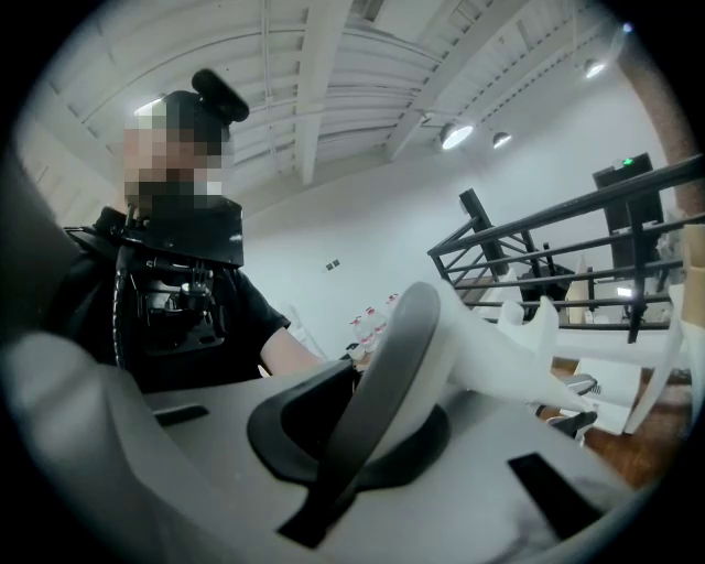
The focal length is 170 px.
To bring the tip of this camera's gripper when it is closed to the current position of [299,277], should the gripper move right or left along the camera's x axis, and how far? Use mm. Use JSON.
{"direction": "left", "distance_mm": 792}

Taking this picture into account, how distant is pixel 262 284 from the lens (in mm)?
2213

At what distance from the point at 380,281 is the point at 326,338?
4.102ft

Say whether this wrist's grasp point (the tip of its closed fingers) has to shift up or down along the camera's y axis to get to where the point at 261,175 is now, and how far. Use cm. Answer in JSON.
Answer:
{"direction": "up", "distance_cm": 157.3}

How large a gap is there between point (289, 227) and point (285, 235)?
131 millimetres

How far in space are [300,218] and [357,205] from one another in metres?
0.980

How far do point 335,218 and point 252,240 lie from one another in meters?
1.309

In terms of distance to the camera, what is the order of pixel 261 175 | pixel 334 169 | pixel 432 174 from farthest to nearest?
1. pixel 432 174
2. pixel 334 169
3. pixel 261 175

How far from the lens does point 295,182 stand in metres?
2.396

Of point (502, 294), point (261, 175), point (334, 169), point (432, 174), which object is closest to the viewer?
point (502, 294)

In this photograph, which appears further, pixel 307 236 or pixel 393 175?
pixel 393 175

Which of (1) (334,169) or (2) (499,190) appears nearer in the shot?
(1) (334,169)

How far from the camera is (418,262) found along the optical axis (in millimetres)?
2949

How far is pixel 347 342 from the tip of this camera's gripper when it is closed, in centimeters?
256.1

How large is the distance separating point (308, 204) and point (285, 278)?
1211 mm

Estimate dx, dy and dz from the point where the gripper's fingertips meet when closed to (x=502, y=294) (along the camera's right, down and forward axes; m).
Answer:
(1.838, 0.128, 1.532)

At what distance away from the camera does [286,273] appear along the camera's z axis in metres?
2.328

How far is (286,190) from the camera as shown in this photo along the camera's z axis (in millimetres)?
2354

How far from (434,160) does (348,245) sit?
10.592ft

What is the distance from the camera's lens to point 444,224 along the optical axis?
125.99 inches

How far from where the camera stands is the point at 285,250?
7.671 feet

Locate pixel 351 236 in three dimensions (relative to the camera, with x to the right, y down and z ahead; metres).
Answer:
(-0.027, -0.703, 2.629)

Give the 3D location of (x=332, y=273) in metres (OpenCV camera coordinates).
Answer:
(-0.327, -0.094, 2.514)

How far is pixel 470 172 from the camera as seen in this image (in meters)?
3.724

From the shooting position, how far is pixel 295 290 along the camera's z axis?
7.696ft

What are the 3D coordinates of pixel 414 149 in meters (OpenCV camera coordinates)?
(1.426, -3.054, 3.174)
